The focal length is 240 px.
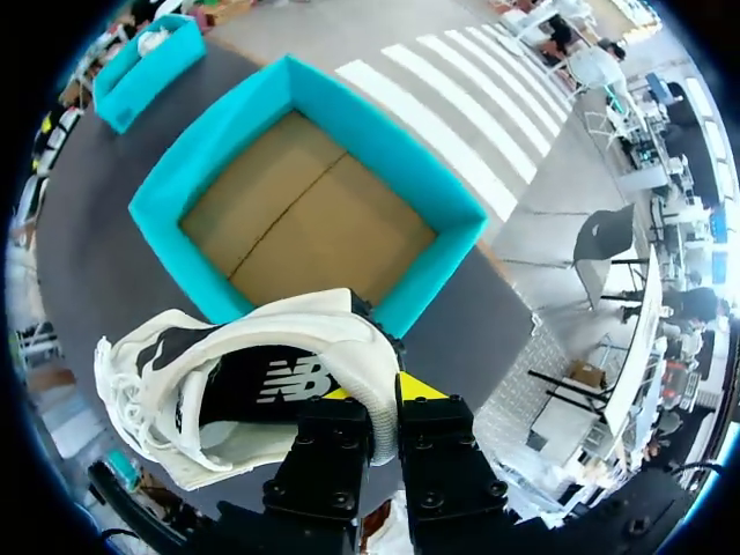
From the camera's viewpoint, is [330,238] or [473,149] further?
[473,149]

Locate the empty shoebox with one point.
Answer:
(175, 198)

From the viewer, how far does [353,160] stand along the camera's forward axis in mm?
365

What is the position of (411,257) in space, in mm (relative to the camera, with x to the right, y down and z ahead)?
(40, -44, 394)

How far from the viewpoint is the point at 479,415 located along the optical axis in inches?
53.07

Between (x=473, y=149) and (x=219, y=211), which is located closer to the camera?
(x=219, y=211)

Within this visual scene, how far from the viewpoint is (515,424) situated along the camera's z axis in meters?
1.439

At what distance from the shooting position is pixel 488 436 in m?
1.379

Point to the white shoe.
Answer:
(231, 376)

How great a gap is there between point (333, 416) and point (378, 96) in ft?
5.266

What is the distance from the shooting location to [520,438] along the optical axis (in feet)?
4.824

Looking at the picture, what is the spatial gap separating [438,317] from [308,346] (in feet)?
1.153

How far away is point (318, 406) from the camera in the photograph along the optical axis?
0.268 ft

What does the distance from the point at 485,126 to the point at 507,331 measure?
1549mm

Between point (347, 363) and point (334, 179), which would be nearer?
point (347, 363)

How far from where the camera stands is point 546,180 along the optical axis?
1.486 metres

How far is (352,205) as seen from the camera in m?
0.369

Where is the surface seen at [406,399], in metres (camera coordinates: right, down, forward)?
(0.008, 0.044, 0.085)

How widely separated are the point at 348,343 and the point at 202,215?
0.386 m
